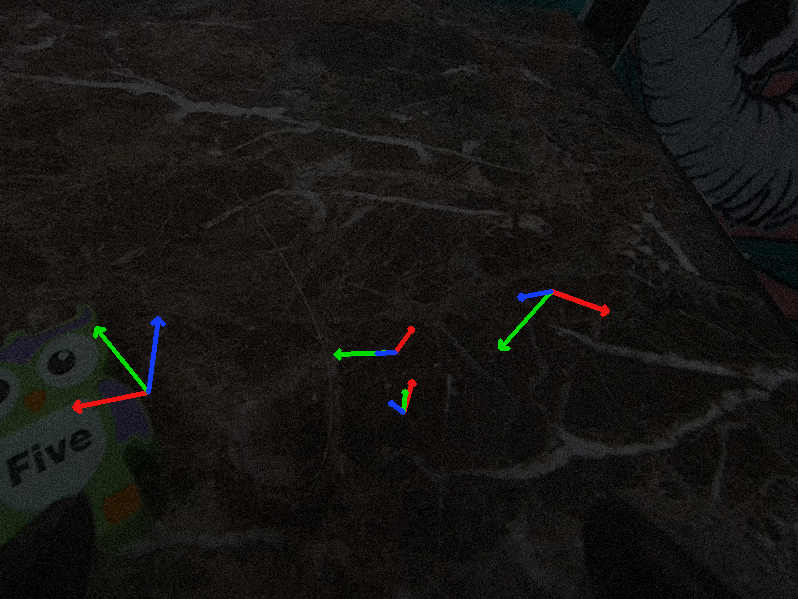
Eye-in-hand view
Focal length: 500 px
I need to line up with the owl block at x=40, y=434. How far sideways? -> left by 83mm
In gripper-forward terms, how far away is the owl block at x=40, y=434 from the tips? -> about 42mm
